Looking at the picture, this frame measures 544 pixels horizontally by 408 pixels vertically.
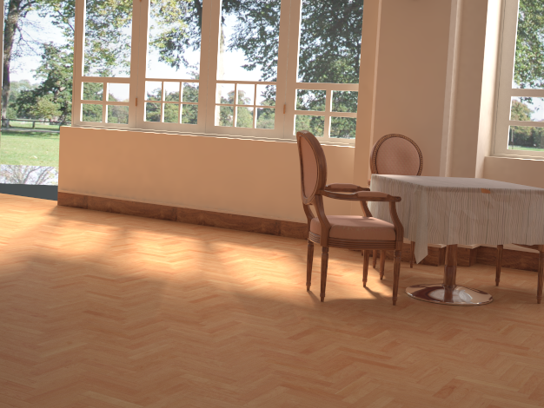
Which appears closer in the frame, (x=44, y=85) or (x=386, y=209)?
(x=386, y=209)

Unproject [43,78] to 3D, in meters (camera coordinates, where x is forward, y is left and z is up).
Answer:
(13.37, 3.90, 2.16)

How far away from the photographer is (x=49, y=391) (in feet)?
8.86

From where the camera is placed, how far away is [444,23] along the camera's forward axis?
534cm

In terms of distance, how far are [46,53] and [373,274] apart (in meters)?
9.91

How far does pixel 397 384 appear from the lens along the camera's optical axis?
2.93m

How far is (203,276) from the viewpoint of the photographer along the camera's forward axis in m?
4.75

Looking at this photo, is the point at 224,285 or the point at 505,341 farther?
the point at 224,285

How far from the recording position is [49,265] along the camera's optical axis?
4.87m

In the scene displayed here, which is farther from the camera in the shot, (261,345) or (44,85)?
(44,85)

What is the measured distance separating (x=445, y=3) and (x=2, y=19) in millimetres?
4050

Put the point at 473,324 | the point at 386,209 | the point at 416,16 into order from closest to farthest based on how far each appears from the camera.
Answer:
the point at 473,324 → the point at 386,209 → the point at 416,16

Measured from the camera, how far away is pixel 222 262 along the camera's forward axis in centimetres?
524

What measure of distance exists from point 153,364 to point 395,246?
5.39 feet

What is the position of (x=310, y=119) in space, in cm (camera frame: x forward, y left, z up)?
(653, -33, 72)

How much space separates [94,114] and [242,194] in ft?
6.65

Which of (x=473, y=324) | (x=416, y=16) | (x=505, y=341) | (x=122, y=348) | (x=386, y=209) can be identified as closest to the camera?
(x=122, y=348)

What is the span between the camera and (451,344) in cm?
350

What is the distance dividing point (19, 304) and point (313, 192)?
1594 mm

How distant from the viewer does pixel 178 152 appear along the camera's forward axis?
7085mm

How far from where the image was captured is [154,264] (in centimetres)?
506

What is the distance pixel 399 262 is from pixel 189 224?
3.17m

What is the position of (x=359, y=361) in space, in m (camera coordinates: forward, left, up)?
(3.19, -0.36, -0.65)
